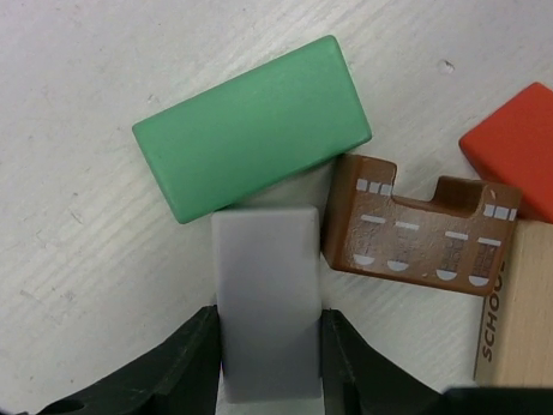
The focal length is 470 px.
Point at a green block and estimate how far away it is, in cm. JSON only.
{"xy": [250, 127], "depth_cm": 12.7}
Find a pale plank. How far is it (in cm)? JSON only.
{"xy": [544, 298], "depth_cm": 14.8}
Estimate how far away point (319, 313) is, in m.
0.140
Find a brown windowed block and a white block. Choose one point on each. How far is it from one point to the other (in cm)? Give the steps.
Brown windowed block: at (424, 232), depth ≈ 12.2 cm
White block: at (268, 274), depth ≈ 13.6 cm
Offset across the image ≈ 4.3 cm
Depth offset = 13.6 − 12.2 = 1.4 cm
Distance = √(offset across the image² + depth offset²) = √(4.3² + 1.4²) = 4.5 cm
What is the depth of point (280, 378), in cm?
14.3
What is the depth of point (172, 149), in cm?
12.6
